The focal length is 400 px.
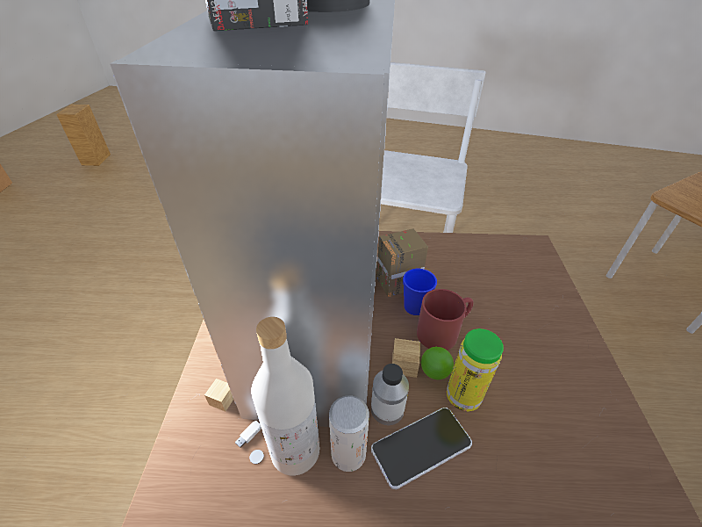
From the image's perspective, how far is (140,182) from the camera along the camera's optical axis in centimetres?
254.4

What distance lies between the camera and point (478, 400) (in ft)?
2.106

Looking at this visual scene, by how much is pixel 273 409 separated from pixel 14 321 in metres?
1.834

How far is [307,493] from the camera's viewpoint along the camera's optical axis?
0.575 metres

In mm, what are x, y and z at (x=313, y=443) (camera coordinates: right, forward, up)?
(-53, 564, -256)

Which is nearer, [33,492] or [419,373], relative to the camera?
[419,373]

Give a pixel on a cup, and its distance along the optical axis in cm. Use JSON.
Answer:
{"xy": [418, 283], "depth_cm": 82.8}

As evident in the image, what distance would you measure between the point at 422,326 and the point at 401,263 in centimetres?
13.6

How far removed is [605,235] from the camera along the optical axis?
7.138 ft

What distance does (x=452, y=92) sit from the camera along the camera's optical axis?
164.1 centimetres

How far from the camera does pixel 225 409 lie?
66.5 centimetres

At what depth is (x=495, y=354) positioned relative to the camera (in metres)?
0.571

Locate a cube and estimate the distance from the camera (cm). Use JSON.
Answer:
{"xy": [219, 395], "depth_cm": 65.1}

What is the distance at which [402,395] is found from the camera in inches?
23.64

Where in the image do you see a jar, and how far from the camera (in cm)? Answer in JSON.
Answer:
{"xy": [474, 369], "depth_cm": 58.5}

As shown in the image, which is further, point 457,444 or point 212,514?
point 457,444

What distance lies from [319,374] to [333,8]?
17.44 inches

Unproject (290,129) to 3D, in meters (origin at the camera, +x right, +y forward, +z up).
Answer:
(-0.048, 0.311, 0.105)

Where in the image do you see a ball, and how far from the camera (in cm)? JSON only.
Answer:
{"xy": [437, 363], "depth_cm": 67.8}

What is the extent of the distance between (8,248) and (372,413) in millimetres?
2307

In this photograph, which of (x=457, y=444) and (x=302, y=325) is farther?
(x=457, y=444)
